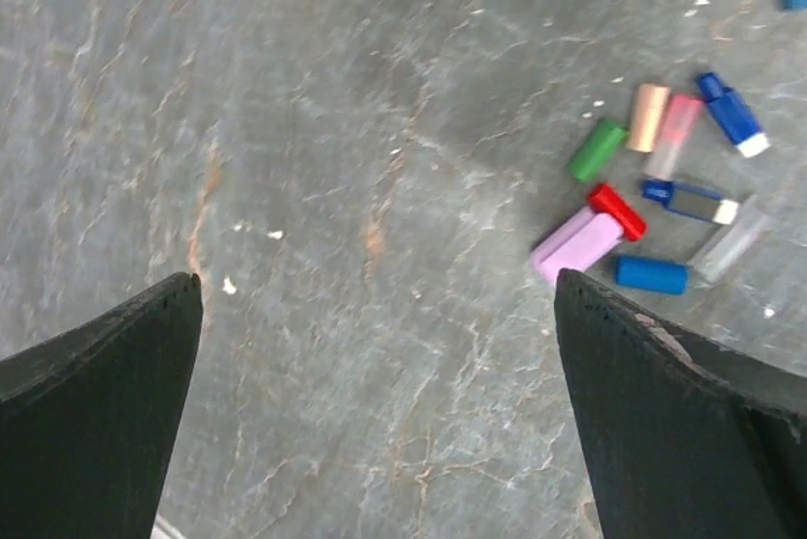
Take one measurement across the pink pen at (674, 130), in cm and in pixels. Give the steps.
Real span ≈ 3.9 cm
Endpoints: (654, 178), (689, 96)
Span in pixels = sqrt((689 - 654)^2 + (178 - 96)^2) = 89 px
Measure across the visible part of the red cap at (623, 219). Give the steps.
Real span ≈ 3.3 cm
Endpoints: (593, 189), (641, 237)
Span in pixels = sqrt((641 - 593)^2 + (237 - 189)^2) = 68 px
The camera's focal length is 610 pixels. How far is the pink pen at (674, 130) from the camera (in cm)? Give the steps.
Distance from the camera = focal length * real span / span in pixels = 610 * 3.9 / 89 = 26.7 cm
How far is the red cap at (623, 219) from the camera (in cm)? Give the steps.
Distance from the camera = focal length * real span / span in pixels = 610 * 3.3 / 68 = 29.6 cm
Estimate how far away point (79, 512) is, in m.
0.088
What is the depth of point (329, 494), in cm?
38.3
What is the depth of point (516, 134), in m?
0.301
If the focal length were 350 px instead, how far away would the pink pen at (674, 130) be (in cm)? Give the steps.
Distance from the camera = focal length * real span / span in pixels = 350 * 3.9 / 89 = 15.3 cm
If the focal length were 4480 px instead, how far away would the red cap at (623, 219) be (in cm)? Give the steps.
Distance from the camera = focal length * real span / span in pixels = 4480 * 3.3 / 68 = 217.4 cm
